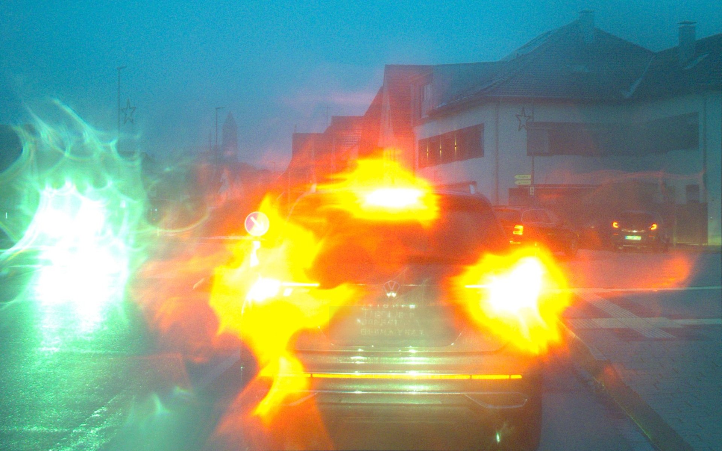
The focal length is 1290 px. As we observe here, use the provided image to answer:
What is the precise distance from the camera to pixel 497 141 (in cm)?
6607

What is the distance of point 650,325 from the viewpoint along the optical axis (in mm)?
14689

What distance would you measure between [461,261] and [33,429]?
3330 mm

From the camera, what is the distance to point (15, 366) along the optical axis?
1173cm

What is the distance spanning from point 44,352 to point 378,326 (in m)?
6.43

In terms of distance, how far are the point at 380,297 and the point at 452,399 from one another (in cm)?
68

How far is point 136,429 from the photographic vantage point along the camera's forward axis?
8.69 metres

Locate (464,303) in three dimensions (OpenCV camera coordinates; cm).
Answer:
(58, 45, 708)

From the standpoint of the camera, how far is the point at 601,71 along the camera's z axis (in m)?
68.7

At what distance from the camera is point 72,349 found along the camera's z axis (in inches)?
516

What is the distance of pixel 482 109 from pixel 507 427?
6205cm

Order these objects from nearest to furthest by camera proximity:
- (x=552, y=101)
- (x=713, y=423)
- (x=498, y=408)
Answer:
(x=498, y=408), (x=713, y=423), (x=552, y=101)

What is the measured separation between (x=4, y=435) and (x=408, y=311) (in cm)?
301

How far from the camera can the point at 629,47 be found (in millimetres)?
72851

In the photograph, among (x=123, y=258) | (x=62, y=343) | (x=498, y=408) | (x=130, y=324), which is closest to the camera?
(x=498, y=408)

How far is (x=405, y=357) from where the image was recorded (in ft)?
23.3

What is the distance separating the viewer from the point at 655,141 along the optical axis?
219ft

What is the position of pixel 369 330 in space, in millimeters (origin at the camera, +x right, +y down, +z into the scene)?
(60, 598, 7064)

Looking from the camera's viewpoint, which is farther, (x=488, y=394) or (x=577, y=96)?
(x=577, y=96)

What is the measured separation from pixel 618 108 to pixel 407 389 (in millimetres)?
61849

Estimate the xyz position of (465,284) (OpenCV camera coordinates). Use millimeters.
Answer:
(590, 350, 7116)

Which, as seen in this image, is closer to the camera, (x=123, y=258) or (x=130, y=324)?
(x=130, y=324)

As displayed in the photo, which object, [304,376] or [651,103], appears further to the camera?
[651,103]
